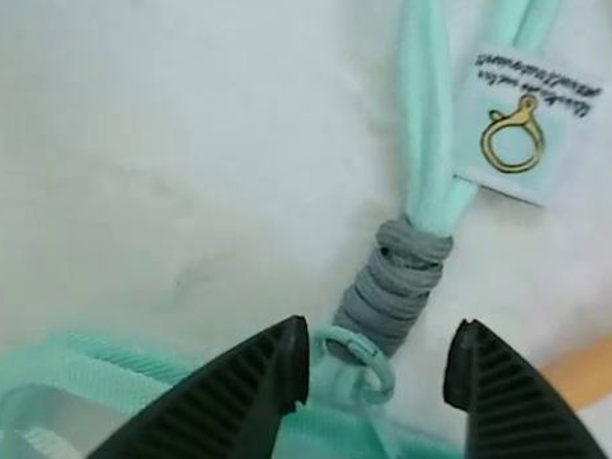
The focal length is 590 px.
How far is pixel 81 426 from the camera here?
0.180 meters

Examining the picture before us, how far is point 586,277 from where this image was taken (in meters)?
0.146

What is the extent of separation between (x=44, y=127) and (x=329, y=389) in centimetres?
10.4

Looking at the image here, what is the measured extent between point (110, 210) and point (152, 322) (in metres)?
0.034

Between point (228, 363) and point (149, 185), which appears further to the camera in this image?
point (149, 185)

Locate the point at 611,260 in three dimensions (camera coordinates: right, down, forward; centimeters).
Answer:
(7.5, 0.8, 14.4)

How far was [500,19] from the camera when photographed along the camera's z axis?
0.137m

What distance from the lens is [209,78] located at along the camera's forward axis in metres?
0.153

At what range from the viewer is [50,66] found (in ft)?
0.528

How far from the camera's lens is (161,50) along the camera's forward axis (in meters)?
0.154

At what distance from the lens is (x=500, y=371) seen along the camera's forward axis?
0.108m

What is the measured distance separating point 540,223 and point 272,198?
0.224 ft

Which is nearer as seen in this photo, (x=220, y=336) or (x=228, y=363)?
(x=228, y=363)

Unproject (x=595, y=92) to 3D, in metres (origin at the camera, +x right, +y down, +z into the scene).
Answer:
(0.067, -0.032, 0.136)

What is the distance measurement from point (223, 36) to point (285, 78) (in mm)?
19

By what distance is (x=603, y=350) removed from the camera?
138mm

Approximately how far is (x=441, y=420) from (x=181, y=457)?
93 mm

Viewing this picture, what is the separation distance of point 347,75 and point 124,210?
0.233 ft

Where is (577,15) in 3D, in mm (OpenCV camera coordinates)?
(62, -49, 134)

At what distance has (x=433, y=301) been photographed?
0.508 ft
